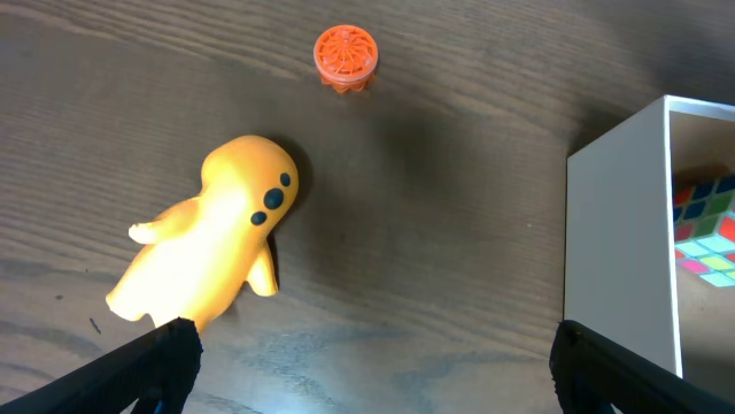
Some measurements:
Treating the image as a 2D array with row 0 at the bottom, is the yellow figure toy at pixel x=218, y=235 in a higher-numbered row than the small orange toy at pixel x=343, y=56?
No
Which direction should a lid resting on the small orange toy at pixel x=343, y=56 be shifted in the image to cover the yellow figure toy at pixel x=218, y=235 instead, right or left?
Left
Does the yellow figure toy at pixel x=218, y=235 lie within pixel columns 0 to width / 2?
Yes
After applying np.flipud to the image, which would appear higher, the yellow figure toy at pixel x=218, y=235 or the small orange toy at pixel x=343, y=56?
The yellow figure toy
